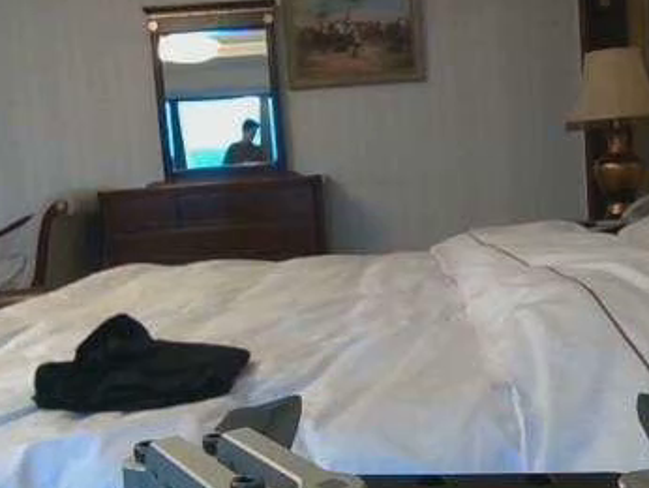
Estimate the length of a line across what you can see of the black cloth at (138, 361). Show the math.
True size ≈ 28.6 cm
Opposite edges: (38, 366), (248, 357)
Size in the image = √((248 − 38)² + (366 − 357)²) = 210 px
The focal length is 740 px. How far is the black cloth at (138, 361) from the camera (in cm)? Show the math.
Depth = focal length × true size ÷ size in the image = 740 × 28.6 ÷ 210 = 100.8 cm
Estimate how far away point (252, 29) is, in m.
4.19
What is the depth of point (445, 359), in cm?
107.3
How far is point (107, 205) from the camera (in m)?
3.80
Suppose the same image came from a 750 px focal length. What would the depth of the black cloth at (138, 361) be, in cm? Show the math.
Depth = focal length × true size ÷ size in the image = 750 × 28.6 ÷ 210 = 102.1 cm
